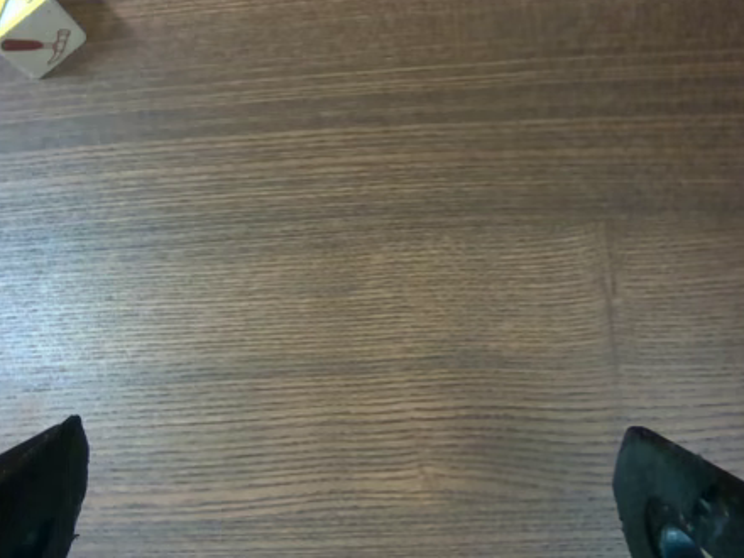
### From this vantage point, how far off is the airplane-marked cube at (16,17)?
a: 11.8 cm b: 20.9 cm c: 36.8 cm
b: 20.9 cm

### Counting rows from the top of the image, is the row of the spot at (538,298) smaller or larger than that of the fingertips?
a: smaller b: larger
a: smaller

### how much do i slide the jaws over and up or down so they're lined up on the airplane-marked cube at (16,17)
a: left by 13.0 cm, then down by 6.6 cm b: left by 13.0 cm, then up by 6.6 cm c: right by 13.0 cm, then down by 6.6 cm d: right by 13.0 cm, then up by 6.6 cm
b: left by 13.0 cm, then up by 6.6 cm

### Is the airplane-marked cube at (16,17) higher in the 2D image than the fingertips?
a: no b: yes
b: yes

